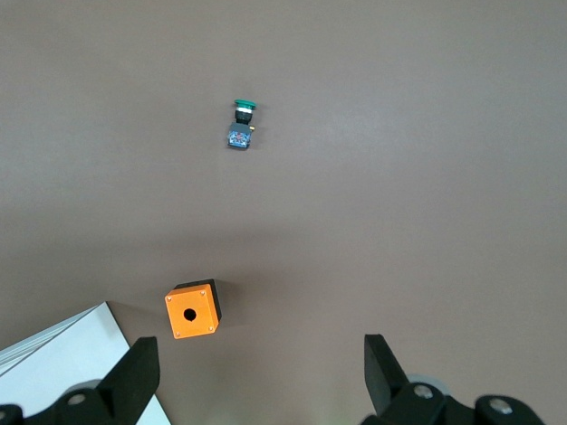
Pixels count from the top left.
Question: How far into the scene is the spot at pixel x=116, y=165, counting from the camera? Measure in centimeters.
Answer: 62.6 centimeters or so.

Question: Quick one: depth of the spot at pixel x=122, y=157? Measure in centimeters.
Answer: Around 62.5 centimeters.

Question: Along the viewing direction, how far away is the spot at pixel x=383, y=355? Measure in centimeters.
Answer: It's 12.8 centimeters away.

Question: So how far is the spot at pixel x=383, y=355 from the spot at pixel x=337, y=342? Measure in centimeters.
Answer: About 56.1 centimeters, straight-line.

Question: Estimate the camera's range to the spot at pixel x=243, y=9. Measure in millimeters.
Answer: Estimated at 587 millimeters.

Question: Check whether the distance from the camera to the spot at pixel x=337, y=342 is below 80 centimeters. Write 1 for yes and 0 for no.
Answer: 1

